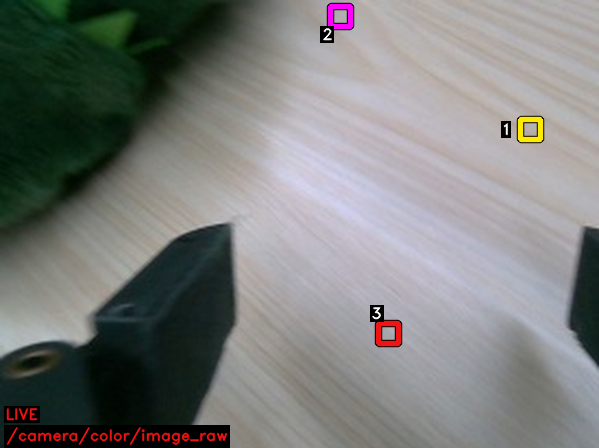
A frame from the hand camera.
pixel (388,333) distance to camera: 5 inches
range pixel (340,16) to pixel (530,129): 3 inches
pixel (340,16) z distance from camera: 7 inches
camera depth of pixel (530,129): 6 inches
